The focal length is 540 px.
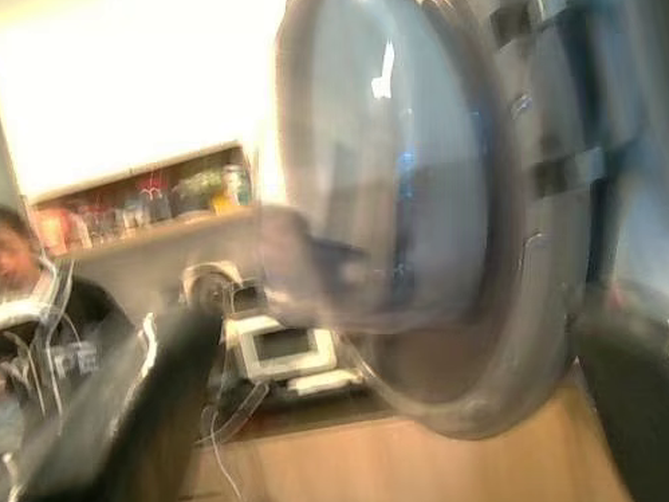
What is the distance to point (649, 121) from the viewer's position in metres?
0.25

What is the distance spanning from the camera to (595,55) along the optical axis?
0.27 metres

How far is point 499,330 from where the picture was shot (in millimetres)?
360

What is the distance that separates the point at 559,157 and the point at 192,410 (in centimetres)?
25.8

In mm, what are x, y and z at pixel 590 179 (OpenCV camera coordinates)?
(136, -38, 285)

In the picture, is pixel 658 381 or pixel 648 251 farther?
pixel 648 251

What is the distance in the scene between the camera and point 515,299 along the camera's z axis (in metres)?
0.34

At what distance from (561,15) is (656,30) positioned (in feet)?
0.16

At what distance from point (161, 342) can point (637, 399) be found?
2.80 inches

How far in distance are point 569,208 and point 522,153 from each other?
40mm

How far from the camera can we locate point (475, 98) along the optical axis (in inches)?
12.74

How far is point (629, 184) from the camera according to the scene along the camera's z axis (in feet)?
0.92

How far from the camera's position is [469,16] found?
31.2 centimetres

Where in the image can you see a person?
(15,297)

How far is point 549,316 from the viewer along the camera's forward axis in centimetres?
32.3

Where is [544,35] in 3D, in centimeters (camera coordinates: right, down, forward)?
(10.8, -11.0, 27.7)

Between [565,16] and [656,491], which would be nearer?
[656,491]
